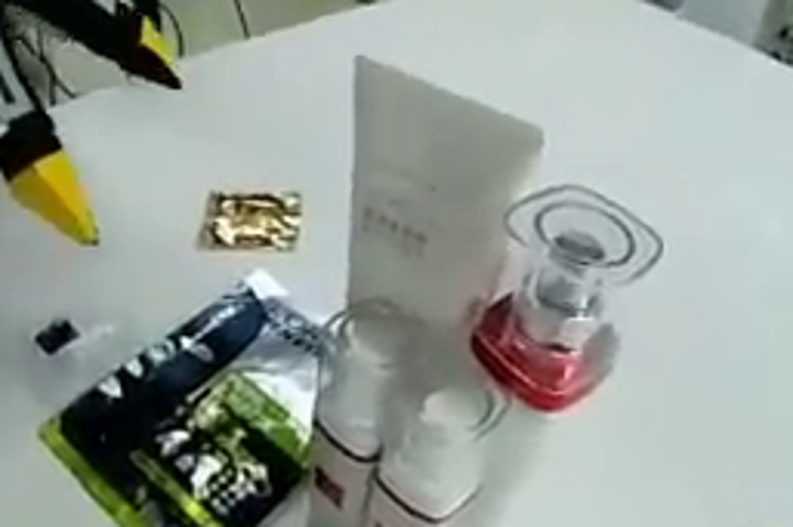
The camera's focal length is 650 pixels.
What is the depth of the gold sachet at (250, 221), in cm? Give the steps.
Physical size ≈ 6.6 cm
Edge pixels: (202, 221), (300, 221)
Apparent size = 300 − 202 = 98 px
Depth = focal length × physical size ÷ apparent size = 650 × 6.6 ÷ 98 = 43.8 cm
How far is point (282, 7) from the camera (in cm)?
278.5
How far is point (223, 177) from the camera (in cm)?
46.6
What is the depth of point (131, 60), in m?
0.330
